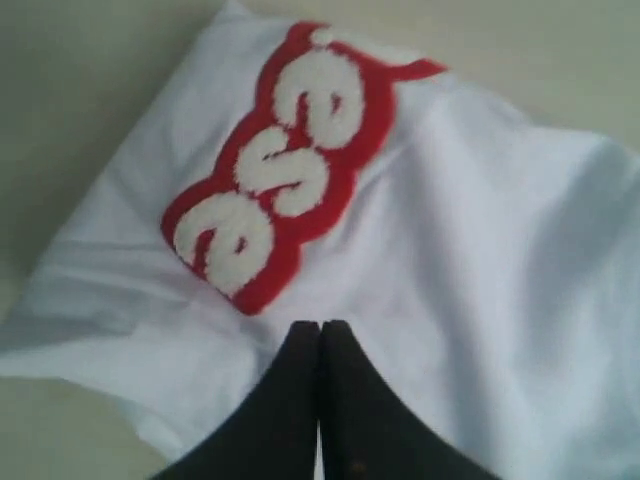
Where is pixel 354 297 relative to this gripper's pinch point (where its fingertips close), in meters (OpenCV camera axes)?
(0.017, 0.004, 0.108)

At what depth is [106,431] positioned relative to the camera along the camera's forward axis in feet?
0.900

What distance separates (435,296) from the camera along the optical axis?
0.220m

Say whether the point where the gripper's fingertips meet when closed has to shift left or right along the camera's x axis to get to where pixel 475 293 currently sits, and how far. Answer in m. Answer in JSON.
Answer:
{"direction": "right", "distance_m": 0.070}

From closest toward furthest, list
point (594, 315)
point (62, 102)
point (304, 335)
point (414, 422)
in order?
point (414, 422) → point (304, 335) → point (594, 315) → point (62, 102)

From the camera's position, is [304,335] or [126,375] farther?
[126,375]

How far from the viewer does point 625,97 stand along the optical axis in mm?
231

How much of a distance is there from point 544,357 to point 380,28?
18.9 cm

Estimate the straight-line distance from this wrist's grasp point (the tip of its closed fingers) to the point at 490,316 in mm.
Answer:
124

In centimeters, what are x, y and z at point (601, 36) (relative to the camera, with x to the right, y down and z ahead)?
(13.7, -8.9, 24.0)

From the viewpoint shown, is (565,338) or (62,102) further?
(62,102)

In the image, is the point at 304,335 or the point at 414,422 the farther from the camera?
the point at 304,335

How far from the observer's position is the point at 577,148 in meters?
0.229

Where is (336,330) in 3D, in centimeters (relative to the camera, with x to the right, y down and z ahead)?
(0.4, 2.4, 10.9)

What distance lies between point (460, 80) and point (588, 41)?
6.2cm

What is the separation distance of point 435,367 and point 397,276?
1.67 inches

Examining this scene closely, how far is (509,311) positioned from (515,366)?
23 mm

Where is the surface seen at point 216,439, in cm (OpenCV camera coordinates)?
(-1.4, 3.1, 7.0)

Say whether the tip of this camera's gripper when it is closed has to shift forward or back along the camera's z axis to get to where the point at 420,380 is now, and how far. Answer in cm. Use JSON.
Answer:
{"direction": "forward", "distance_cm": 9.6}

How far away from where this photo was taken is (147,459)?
0.863 ft

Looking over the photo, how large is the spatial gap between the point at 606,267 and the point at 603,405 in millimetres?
56

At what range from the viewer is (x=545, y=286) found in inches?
8.58

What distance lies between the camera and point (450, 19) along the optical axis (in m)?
0.268

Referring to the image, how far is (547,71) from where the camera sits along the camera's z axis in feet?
0.803

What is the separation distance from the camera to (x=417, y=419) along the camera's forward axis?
7.7 cm

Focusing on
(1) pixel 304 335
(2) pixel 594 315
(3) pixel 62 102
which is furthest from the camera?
(3) pixel 62 102
